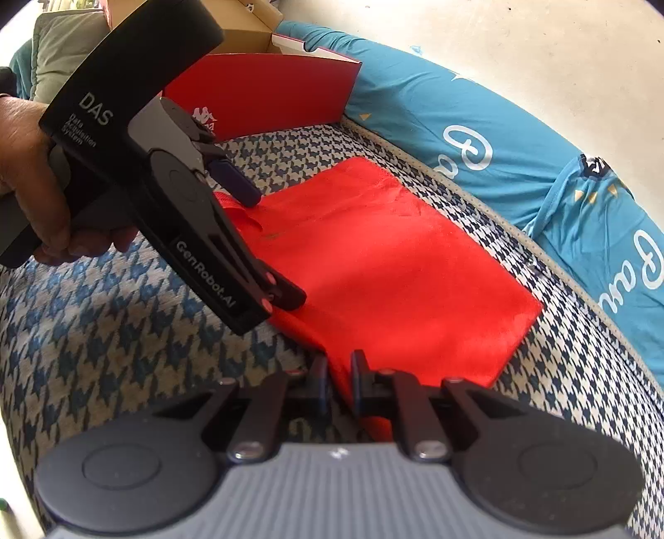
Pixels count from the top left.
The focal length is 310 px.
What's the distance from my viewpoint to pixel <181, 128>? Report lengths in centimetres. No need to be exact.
about 15 cm

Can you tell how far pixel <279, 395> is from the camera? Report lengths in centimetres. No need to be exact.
about 8 cm

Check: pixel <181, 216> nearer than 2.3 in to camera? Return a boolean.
false

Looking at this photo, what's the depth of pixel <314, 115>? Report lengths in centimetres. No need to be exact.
about 43 cm

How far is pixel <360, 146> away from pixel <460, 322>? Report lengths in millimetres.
about 354 mm

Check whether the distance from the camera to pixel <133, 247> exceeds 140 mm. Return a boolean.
true

